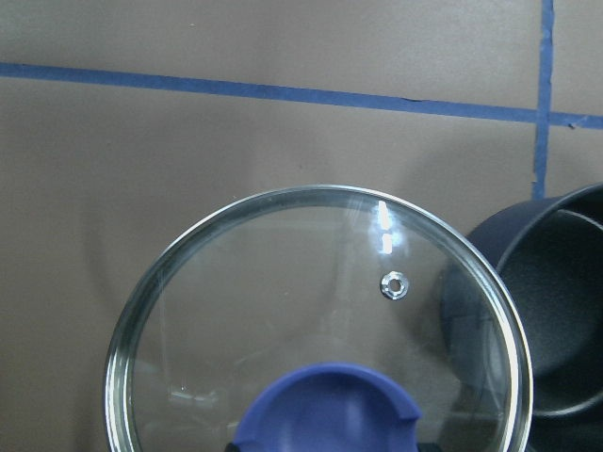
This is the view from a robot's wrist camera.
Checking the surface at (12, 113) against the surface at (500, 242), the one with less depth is the surface at (500, 242).
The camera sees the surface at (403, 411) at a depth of 5.4 in.
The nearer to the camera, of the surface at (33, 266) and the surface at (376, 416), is the surface at (376, 416).
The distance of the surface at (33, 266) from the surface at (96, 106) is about 4.8 in.
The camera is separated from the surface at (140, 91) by 12.3 in.
